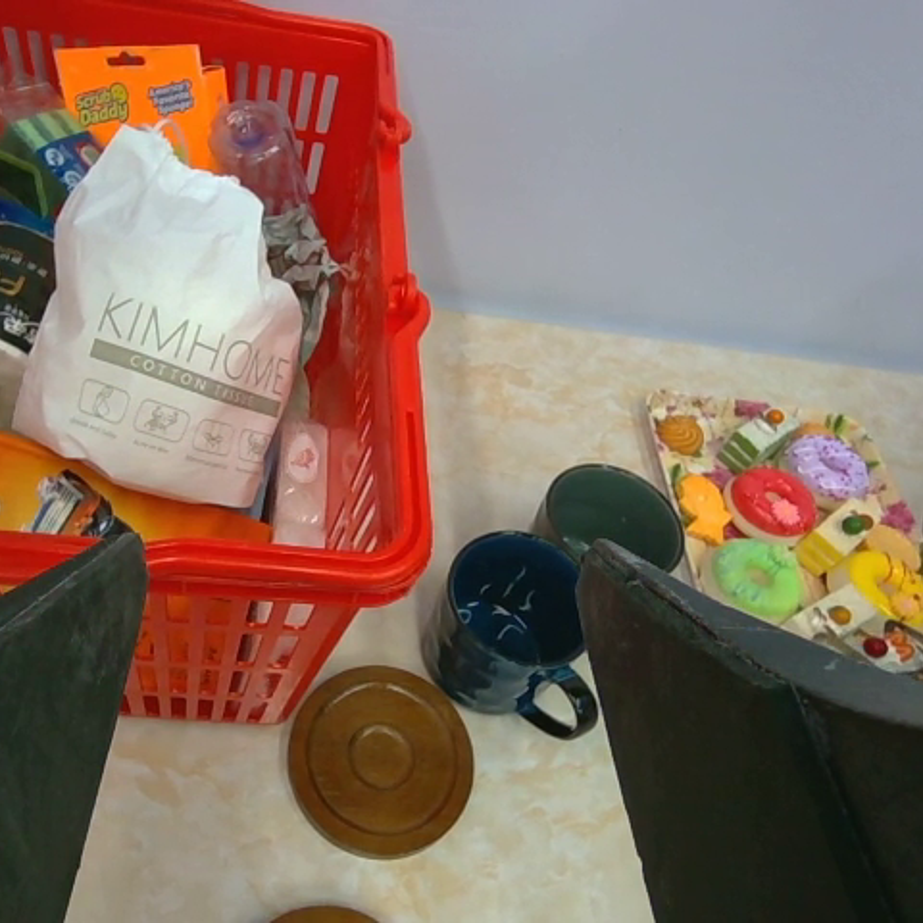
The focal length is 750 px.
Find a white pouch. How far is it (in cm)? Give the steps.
Location: (160, 374)
Endpoints: (134, 487), (204, 171)
Span in the image = sqrt((204 - 134)^2 + (487 - 171)^2) = 324 px
Physical span ≈ 16.2 cm
Distance = focal length * physical span / span in the image = 750 * 16.2 / 324 = 37.5 cm
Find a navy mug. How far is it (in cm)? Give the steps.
Location: (527, 597)
Endpoints: (499, 712), (552, 547)
Span in the image = sqrt((552 - 499)^2 + (712 - 547)^2) = 173 px
Physical span ≈ 10.4 cm
Distance = focal length * physical span / span in the image = 750 * 10.4 / 173 = 45.1 cm
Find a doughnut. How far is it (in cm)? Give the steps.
Location: (772, 508)
Endpoints: (727, 505), (814, 505)
Span in the image = 814 - 727 = 87 px
Physical span ≈ 6.3 cm
Distance = focal length * physical span / span in the image = 750 * 6.3 / 87 = 54.3 cm
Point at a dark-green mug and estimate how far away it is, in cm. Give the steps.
Location: (597, 500)
Endpoints: (541, 506), (678, 523)
Span in the image = sqrt((678 - 541)^2 + (523 - 506)^2) = 138 px
Physical span ≈ 9.1 cm
Distance = focal length * physical span / span in the image = 750 * 9.1 / 138 = 49.5 cm
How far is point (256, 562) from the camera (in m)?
0.238
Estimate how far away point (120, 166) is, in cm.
36.6
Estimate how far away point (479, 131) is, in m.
0.602
